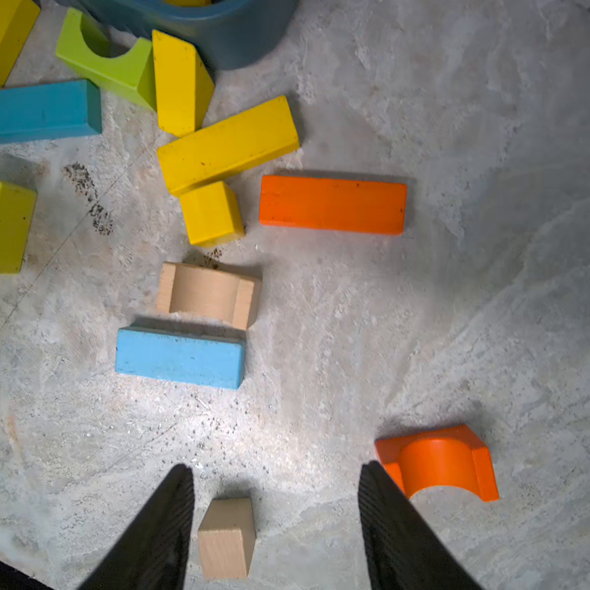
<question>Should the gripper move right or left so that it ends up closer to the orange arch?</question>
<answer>Right.</answer>
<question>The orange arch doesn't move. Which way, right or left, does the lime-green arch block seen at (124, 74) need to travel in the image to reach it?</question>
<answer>Right.</answer>
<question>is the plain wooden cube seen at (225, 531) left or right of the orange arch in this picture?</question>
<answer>Left.</answer>
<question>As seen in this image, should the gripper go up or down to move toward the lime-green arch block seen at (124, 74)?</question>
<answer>Up.</answer>
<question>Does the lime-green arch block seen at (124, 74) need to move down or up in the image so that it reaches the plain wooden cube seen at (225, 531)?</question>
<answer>Down.</answer>
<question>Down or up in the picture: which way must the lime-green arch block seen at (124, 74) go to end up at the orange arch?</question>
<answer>Down.</answer>
